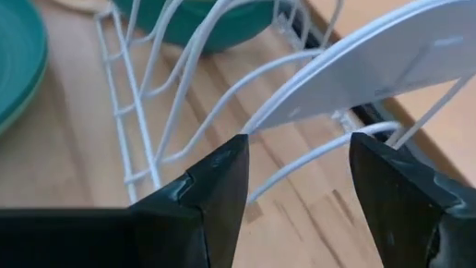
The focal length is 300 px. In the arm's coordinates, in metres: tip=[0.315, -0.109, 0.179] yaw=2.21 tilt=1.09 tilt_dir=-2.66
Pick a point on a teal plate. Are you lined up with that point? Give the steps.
Teal plate: at (11, 52)
Going straight down, the gripper lands at: (216, 267)
Error right in the image: about -0.215 m
Error up in the image: about 0.153 m
Image right, in the arm's axes = (cos(yaw), sin(yaw)) = (cos(2.21), sin(2.21)) = (-0.597, 0.803)
Image up, in the arm's axes = (-sin(yaw), cos(yaw)) = (-0.803, -0.597)
Move = error right * image right + error up * image up = -0.215 * (-0.597, 0.803) + 0.153 * (-0.803, -0.597) = (0.005, -0.264) m
New position = tip + move = (0.315, -0.109) + (0.005, -0.264) = (0.320, -0.373) m
Distance to move = sqrt(0.005^2 + (-0.264)^2) = 0.264 m
Lined up (within 0.02 m)? 0.264 >= 0.02, so no
